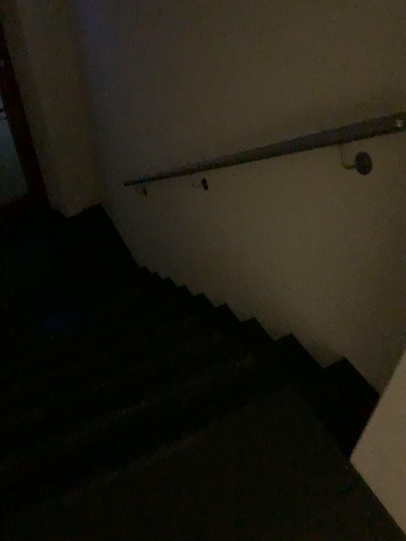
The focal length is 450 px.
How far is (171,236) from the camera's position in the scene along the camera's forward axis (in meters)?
2.93

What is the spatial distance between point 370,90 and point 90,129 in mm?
3573

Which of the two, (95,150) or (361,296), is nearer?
(361,296)

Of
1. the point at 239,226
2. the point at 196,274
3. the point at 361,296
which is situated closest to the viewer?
the point at 361,296

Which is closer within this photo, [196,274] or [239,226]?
[239,226]

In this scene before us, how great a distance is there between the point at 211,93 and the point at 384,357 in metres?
1.21

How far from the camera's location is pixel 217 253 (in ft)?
7.60

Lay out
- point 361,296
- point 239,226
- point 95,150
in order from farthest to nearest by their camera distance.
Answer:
point 95,150, point 239,226, point 361,296

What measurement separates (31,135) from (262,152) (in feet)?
10.7

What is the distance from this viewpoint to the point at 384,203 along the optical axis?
3.85ft

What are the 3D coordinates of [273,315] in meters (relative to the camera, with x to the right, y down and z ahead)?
(0.31, 0.22, 1.97)

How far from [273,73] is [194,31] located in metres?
0.56

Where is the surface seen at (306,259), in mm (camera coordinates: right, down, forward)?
(370, -17, 1595)

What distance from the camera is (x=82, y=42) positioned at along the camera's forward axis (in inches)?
135

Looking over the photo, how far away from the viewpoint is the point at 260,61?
4.84 feet

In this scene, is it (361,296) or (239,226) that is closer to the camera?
(361,296)

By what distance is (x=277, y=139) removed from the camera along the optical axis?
1539mm

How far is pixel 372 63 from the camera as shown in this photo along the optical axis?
1.07 m

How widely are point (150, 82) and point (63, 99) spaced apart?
1.90 meters

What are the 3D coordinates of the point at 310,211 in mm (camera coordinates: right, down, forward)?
(359, -177, 1486)

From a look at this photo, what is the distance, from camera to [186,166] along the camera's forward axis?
2297mm

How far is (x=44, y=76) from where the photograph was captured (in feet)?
12.2

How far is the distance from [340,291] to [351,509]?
24.7 inches
